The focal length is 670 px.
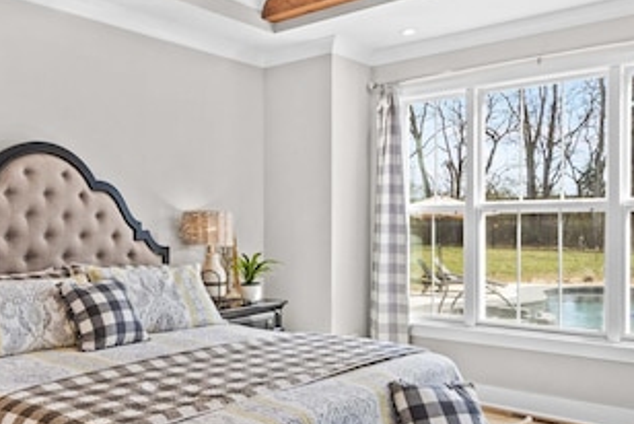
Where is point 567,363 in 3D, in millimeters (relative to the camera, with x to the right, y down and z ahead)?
(1626, 1016, 4765)

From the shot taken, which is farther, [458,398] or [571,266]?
[571,266]

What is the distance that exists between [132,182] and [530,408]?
3133 mm

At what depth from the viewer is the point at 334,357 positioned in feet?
9.55

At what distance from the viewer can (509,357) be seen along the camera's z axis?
5.00 meters

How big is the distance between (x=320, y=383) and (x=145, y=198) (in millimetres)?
2376

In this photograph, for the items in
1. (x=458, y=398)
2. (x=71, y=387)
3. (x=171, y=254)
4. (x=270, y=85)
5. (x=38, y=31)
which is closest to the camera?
(x=71, y=387)

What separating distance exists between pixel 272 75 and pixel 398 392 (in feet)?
11.4

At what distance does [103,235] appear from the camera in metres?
3.95

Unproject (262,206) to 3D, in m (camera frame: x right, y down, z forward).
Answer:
(-0.47, -0.04, 5.45)

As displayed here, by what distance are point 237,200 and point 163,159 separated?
842 millimetres

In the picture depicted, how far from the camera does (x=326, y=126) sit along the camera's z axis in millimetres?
5150

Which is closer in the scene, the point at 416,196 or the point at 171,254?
the point at 171,254

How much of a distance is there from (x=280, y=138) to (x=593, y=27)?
88.3 inches

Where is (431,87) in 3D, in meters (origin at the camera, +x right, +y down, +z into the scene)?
(0.83, -0.94, 5.34)

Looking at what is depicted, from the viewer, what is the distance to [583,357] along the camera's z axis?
4.70m

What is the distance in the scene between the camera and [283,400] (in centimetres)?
223

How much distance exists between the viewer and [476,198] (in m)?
5.26

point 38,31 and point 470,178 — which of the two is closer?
point 38,31

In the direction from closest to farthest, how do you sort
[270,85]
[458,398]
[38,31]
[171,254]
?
[458,398] < [38,31] < [171,254] < [270,85]

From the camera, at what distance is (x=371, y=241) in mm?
5494

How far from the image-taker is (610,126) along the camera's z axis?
4715 millimetres

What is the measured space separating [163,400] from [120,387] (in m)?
0.22
